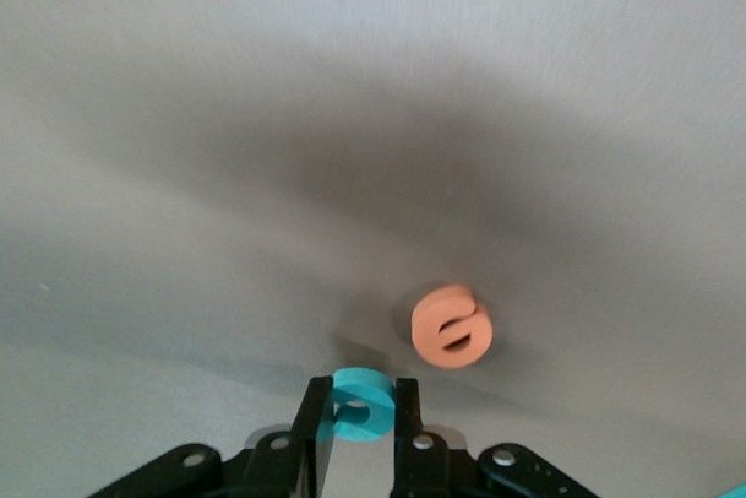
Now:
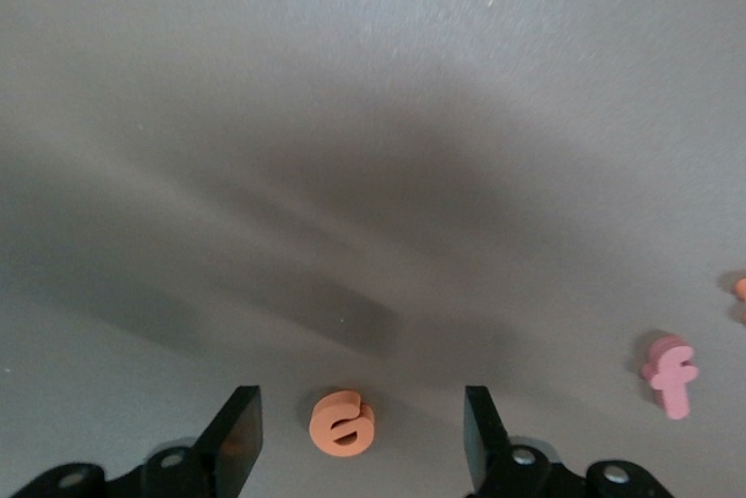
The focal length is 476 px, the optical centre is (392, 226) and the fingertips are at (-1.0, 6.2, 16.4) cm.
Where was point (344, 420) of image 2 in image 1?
[455, 319]
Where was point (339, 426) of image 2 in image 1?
[449, 328]
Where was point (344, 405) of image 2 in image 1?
[454, 300]
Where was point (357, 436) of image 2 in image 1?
[471, 339]
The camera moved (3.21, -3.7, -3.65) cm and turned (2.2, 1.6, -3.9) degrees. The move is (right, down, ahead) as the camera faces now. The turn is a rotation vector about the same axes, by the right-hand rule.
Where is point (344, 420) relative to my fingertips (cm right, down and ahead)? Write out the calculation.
In image 1: (455, 319)
Lens distortion: small
Corrected for the turn = (455, 319) rotated by (-2.2, -1.6, 3.9) degrees = (435, 341)
Disparity in x = 435 - 344 = 91 px
Pixels from centre = 435 - 392 = 43 px
Depth = (focal length * move right - pixels from centre * move ahead) / disparity = (476 * 3.21 - 43 * (-3.65)) / 91 = (1527.96 - (-156.95)) / 91 = 1684.91 / 91 = 18.5 cm
Right of the camera = (x - centre x) * depth / focal length = (344 - 392) * 18.5 / 476 = -1.9 cm
Down from the camera = (y - centre y) * depth / focal length = (420 - 226) * 18.5 / 476 = 7.5 cm
Offset = (right, down, depth) - fingertips = (-1.9, 7.5, 18.5) - (-1.0, 6.2, 16.4) = (-0.9, 1.3, 2.1) cm
Between the fingers? no
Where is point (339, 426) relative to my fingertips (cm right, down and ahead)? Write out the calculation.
In image 1: (449, 328)
Lens distortion: small
Corrected for the turn = (449, 328) rotated by (-2.2, -1.6, 3.9) degrees = (428, 350)
Disparity in x = 428 - 339 = 89 px
Pixels from centre = 428 - 392 = 36 px
Depth = (focal length * move right - pixels from centre * move ahead) / disparity = (476 * 3.21 - 36 * (-3.65)) / 89 = (1527.96 - (-131.4)) / 89 = 1659.36 / 89 = 18.6 cm
Right of the camera = (x - centre x) * depth / focal length = (339 - 392) * 18.6 / 476 = -2.1 cm
Down from the camera = (y - centre y) * depth / focal length = (426 - 226) * 18.6 / 476 = 7.8 cm
Offset = (right, down, depth) - fingertips = (-2.1, 7.8, 18.6) - (-1.0, 6.2, 16.4) = (-1.1, 1.6, 2.2) cm
Between the fingers? no
